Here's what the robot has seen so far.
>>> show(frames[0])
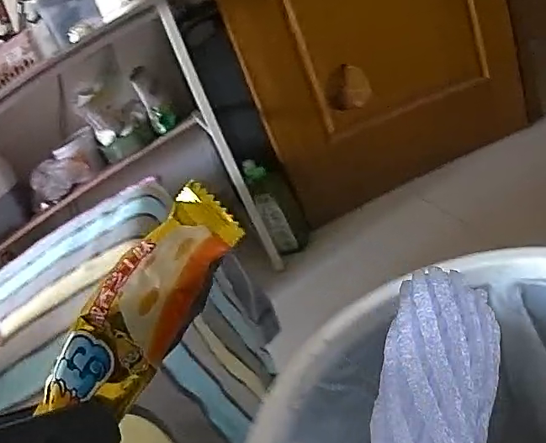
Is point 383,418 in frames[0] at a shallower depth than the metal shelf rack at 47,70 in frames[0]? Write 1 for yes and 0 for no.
1
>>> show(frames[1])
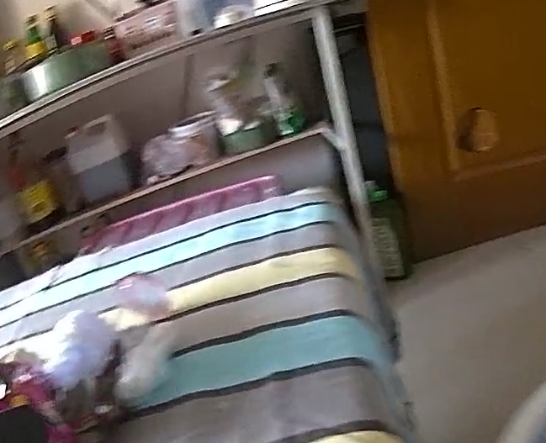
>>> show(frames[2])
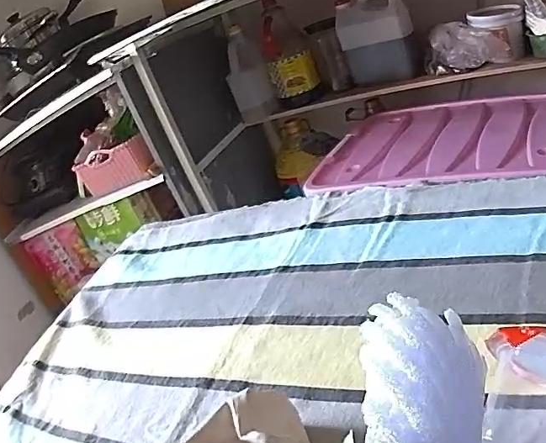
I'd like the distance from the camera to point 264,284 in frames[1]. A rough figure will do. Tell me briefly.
The depth at point 264,284 in frames[1] is 0.4 metres.
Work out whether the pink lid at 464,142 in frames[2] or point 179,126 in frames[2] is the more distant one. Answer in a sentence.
For the pink lid at 464,142 in frames[2] versus point 179,126 in frames[2], the deeper object is point 179,126 in frames[2].
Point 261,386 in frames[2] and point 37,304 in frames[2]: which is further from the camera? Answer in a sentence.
Between point 261,386 in frames[2] and point 37,304 in frames[2], the object deeper in the scene is point 37,304 in frames[2].
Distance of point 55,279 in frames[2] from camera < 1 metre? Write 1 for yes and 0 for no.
0
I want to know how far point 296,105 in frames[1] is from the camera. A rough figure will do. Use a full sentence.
The camera's distance to point 296,105 in frames[1] comes out to 1.4 metres.
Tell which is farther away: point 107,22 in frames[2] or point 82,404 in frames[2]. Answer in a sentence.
Measured from the camera, the farther of point 107,22 in frames[2] and point 82,404 in frames[2] is point 107,22 in frames[2].
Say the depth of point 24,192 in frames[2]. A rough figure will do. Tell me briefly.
The depth of point 24,192 in frames[2] is 1.4 metres.
